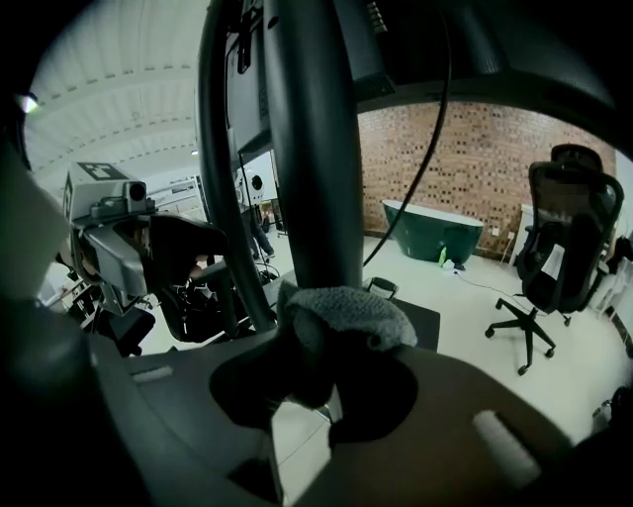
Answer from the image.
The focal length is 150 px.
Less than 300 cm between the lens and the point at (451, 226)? Yes
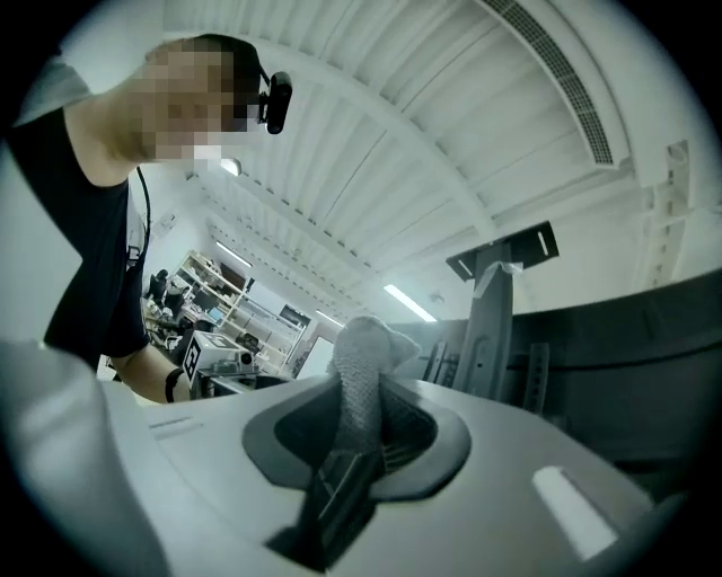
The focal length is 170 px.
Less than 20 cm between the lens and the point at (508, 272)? No
